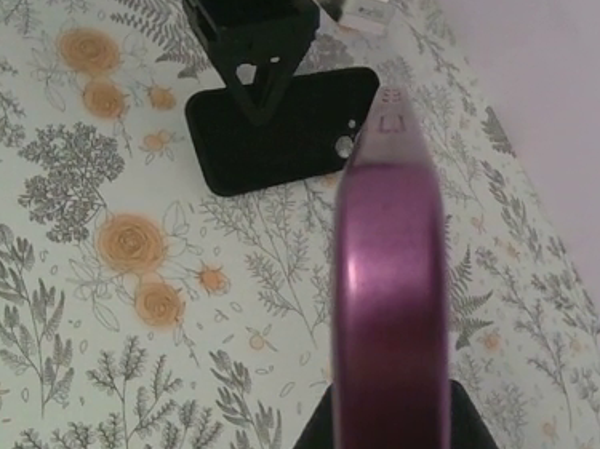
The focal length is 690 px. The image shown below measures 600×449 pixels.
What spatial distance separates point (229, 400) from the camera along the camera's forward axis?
0.421 metres

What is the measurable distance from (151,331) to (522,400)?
282mm

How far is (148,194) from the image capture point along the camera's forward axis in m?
0.459

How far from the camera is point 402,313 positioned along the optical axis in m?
0.063

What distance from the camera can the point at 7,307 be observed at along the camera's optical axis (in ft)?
1.284

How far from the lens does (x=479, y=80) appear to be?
0.679 m

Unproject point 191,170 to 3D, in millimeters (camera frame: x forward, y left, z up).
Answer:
(481, 72, 38)

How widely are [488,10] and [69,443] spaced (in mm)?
525

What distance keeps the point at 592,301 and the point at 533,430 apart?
0.157m

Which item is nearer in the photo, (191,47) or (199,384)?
(199,384)

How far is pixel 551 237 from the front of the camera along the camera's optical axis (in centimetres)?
61.7

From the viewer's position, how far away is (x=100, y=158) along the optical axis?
455 mm

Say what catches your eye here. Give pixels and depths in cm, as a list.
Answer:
- purple phone (389,318): 6.3 cm

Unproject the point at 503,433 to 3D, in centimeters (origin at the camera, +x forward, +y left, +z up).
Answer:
(49.5, -14.9, -15.2)

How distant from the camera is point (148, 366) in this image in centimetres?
40.9

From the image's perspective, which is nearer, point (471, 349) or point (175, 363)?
point (175, 363)

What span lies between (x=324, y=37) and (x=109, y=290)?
0.997ft

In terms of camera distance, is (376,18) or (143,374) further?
(376,18)
